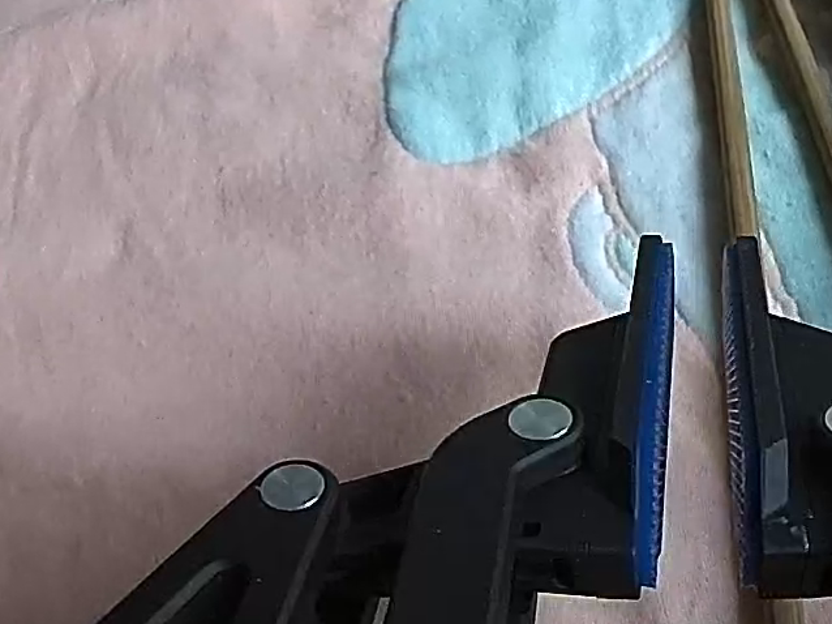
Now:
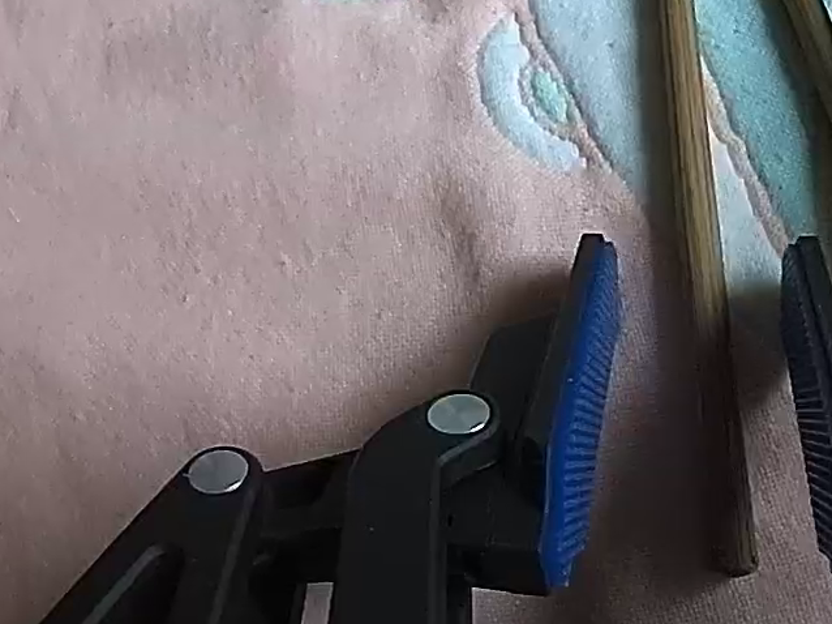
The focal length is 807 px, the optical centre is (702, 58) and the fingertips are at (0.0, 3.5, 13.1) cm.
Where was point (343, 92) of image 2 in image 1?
[452, 253]
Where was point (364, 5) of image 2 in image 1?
[464, 172]
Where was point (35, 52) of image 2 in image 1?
[147, 187]
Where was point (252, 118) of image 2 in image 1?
[370, 271]
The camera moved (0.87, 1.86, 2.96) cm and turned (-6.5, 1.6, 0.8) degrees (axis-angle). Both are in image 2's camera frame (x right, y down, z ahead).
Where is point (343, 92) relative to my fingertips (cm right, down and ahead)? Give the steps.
Match in image 1: (452, 253)
Lens distortion: too large to triangulate
Depth by eye ≈ 14.7 cm
Right of the camera ≈ -7.0 cm
Down from the camera ≈ 0.7 cm
From the fingertips = (right, down, depth) - fingertips = (-7.0, 0.7, 14.7) - (0.0, 3.5, 13.1) = (-7.0, -2.8, 1.6) cm
Would the fingertips close on that exact spot? no
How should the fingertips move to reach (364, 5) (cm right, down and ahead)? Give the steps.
Match in image 1: (464, 172)
Lens distortion: too large to triangulate
Depth by eye ≈ 16.1 cm
Right of the camera ≈ -7.2 cm
Down from the camera ≈ -1.1 cm
From the fingertips = (right, down, depth) - fingertips = (-7.2, -1.1, 16.1) - (0.0, 3.5, 13.1) = (-7.2, -4.6, 3.0) cm
Would the fingertips close on that exact spot? no
